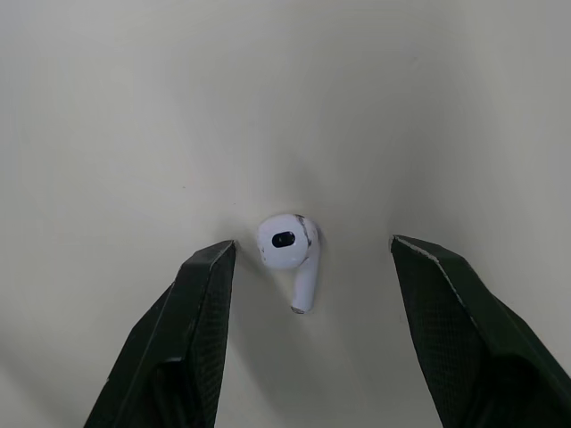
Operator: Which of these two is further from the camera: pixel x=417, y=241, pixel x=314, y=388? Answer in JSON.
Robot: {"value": "pixel x=314, y=388"}
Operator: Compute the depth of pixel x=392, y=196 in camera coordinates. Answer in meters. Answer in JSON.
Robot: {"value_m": 0.105}
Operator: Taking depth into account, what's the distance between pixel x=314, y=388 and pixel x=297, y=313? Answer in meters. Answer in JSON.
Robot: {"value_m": 0.029}
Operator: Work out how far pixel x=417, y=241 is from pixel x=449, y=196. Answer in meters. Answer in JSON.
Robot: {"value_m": 0.020}
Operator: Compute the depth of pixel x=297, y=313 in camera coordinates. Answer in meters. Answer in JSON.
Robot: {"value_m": 0.114}
